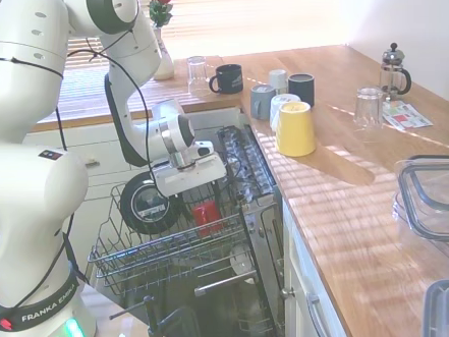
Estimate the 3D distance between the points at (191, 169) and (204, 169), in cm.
3.4
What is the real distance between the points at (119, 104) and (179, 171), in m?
0.297
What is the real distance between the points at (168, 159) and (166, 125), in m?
0.149
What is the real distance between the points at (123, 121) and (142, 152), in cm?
9.0
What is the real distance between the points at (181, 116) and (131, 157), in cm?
15.3
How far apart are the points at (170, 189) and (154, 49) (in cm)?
43.7
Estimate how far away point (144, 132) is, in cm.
96.6
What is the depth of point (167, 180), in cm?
110.5
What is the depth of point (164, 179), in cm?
110.3
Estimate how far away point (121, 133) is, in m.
0.934
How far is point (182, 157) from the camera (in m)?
1.072
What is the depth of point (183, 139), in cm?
97.7
